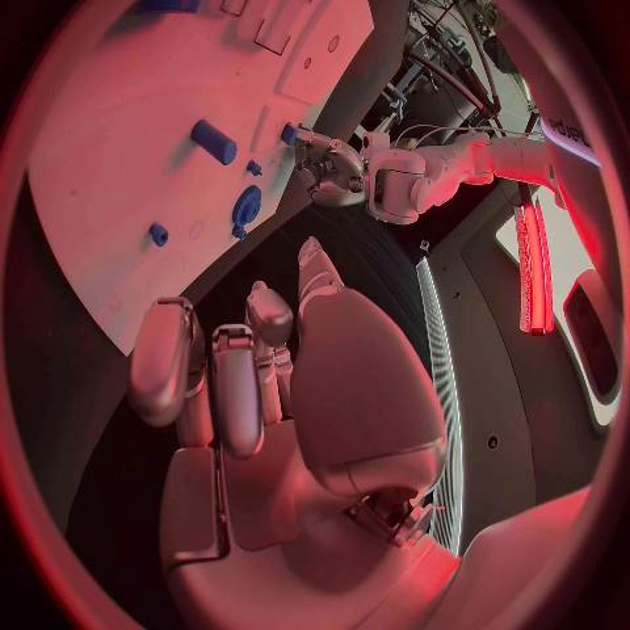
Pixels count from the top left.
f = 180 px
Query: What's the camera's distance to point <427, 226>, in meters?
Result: 2.367 meters.
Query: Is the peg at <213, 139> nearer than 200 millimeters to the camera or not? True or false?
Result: True.
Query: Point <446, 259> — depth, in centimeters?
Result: I'd estimate 207.5 centimeters.
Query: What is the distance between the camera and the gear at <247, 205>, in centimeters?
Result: That's 24.5 centimeters.
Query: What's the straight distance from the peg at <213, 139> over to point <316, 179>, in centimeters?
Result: Close to 21.8 centimeters.
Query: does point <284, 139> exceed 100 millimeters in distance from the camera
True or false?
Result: True.
